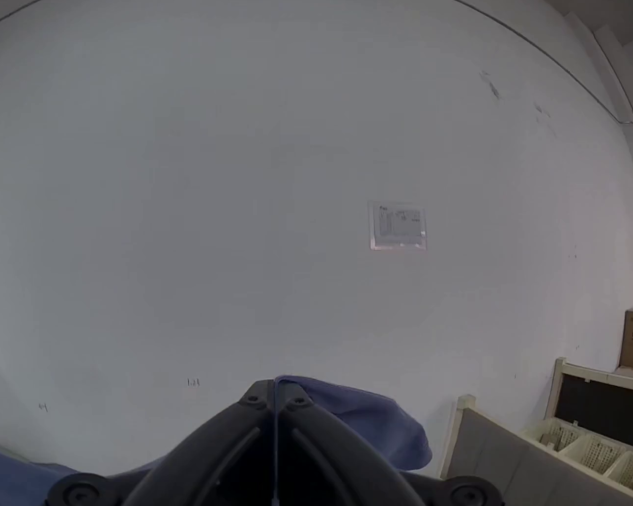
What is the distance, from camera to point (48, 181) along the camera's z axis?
26.41 inches

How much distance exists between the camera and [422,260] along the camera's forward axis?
95.0 centimetres

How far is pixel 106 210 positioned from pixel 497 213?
4.953 ft

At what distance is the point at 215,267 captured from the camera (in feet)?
2.593

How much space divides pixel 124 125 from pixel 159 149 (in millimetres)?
193

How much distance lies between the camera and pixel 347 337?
33.92 inches

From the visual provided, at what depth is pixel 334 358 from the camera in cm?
84.5

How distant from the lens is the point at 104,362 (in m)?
0.671

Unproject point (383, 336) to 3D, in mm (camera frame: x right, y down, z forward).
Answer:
(228, 274, 890)

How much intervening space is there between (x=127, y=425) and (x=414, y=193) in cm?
129.3

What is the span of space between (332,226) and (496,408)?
1.120m

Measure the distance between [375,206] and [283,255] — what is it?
355mm

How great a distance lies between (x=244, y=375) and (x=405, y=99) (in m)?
1.192

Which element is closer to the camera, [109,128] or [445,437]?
[109,128]

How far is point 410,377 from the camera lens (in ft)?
2.952

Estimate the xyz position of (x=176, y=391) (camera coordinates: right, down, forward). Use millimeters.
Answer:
(-425, 433, 719)

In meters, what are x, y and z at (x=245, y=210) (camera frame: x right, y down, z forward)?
(-0.214, -0.132, 0.828)

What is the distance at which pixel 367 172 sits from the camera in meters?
0.936

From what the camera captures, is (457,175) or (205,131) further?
(457,175)

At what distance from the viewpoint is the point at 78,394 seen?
627 millimetres

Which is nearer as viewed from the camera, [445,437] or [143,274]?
[143,274]
